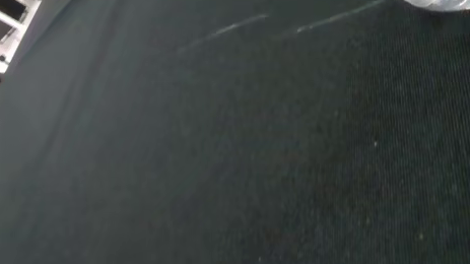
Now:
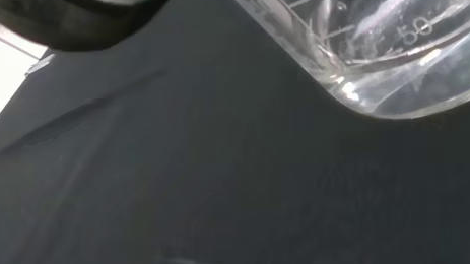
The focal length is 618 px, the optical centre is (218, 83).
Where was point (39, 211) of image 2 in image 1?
[71, 73]
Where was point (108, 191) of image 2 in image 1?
[133, 22]
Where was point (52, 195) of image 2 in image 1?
[82, 54]
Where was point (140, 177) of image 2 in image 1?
out of view
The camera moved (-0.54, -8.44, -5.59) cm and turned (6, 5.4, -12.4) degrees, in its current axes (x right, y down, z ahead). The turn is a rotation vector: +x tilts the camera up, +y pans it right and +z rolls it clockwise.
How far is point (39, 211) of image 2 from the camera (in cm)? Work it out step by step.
Match in image 1: (71, 73)
Lens distortion: small
With the camera's turn undone = (71, 73) rotated by (-6, -5.4, 12.4) degrees = (7, 99)
Shift in y = 99 − 211 = -112 px
Pixels from centre = 99 − 83 = 16 px
Depth = (focal length × move down − pixels from centre × move ahead) ÷ shift = (618 × (-8.44) − 16 × (-5.59)) ÷ (-112) = (-5215.92 − (-89.44)) ÷ (-112) = -5126.48 ÷ (-112) = 45.8 cm
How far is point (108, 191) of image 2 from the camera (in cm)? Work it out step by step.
Match in image 1: (133, 22)
Lens distortion: small
With the camera's turn undone = (133, 22) rotated by (-6, -5.4, 12.4) degrees = (82, 63)
Shift in y = 63 − 191 = -128 px
Pixels from centre = 63 − 83 = -20 px
Depth = (focal length × move down − pixels from centre × move ahead) ÷ shift = (618 × (-8.44) − (-20) × (-5.59)) ÷ (-128) = (-5215.92 − 111.8) ÷ (-128) = -5327.72 ÷ (-128) = 41.6 cm
